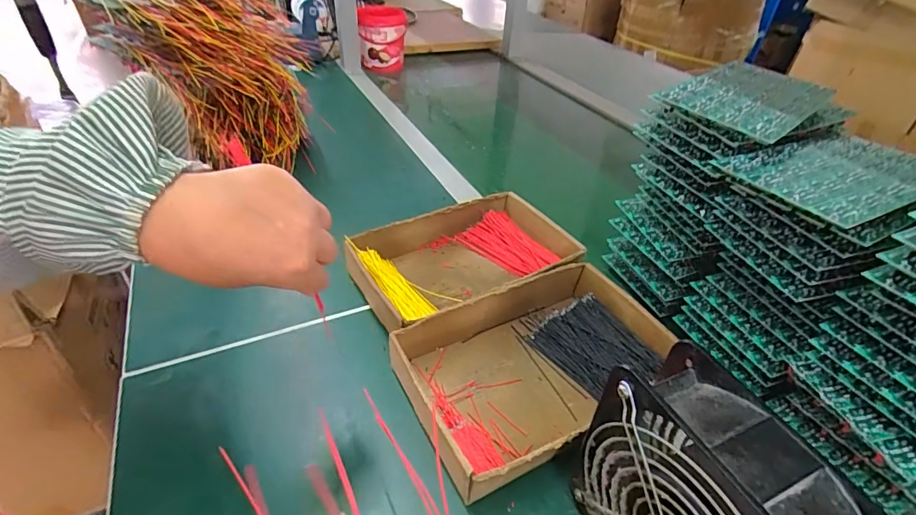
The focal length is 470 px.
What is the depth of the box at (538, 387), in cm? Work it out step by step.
Edge pixels: (424, 432), (647, 310)
True size ≈ 22.6 cm
Size in pixels = √((647 - 424)² + (432 - 310)²) = 254 px
Depth = focal length · true size / size in pixels = 470 · 22.6 / 254 = 41.8 cm
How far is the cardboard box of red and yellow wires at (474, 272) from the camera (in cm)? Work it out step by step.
Edge pixels: (357, 288), (548, 217)
True size ≈ 22.7 cm
Size in pixels = √((548 - 357)² + (288 - 217)²) = 204 px
Depth = focal length · true size / size in pixels = 470 · 22.7 / 204 = 52.3 cm
